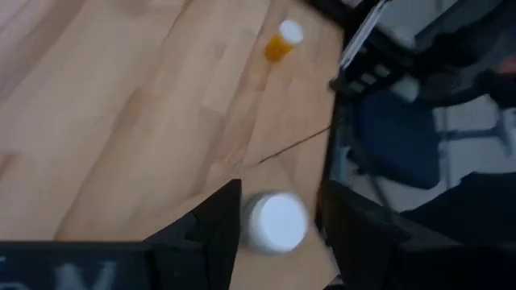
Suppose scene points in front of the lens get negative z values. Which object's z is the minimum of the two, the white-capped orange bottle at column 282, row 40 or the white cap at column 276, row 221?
The white-capped orange bottle
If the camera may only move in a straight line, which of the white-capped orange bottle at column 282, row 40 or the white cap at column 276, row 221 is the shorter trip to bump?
The white cap
